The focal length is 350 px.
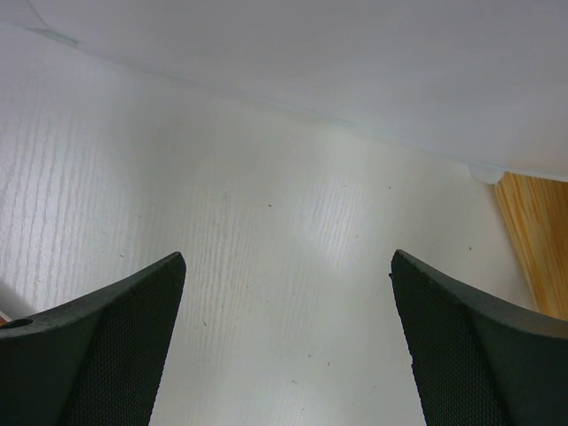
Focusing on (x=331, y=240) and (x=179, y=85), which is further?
(x=331, y=240)

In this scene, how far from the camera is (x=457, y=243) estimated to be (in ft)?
1.302

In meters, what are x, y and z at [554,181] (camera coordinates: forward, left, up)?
(0.409, -0.316, 0.039)

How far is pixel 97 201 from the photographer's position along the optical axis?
0.229 meters

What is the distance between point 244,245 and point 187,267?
4.7 centimetres

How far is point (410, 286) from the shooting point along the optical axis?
0.124 m

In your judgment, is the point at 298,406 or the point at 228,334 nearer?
the point at 228,334

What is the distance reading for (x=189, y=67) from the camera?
0.768 feet

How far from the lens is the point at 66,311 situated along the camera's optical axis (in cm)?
8.6

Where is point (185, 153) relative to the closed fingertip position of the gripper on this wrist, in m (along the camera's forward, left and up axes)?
(0.097, 0.072, 0.062)

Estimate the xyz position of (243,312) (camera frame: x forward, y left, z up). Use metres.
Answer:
(0.297, 0.039, -0.084)

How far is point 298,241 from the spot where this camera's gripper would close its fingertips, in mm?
155

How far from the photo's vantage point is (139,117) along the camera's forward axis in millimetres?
228

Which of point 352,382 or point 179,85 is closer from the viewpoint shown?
point 179,85

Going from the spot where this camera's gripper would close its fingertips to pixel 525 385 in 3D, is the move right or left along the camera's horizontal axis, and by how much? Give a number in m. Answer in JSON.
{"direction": "right", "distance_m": 0.046}

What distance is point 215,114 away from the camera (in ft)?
0.817

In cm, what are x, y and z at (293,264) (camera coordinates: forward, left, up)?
(30.8, -0.4, -4.5)

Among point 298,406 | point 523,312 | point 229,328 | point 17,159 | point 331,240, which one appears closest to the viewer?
point 523,312

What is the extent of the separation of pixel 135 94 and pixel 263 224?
0.132 meters

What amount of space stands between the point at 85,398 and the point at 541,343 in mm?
93

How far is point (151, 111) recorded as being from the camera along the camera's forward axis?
231mm

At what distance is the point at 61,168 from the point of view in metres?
0.216

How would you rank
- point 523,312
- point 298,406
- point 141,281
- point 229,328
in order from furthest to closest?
1. point 298,406
2. point 229,328
3. point 141,281
4. point 523,312

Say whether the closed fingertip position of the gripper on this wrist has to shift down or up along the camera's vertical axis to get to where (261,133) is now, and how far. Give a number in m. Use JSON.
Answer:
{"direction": "up", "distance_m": 0.081}

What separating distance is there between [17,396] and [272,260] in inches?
9.37

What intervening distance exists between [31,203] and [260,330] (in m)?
0.198

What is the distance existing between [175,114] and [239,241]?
0.350ft
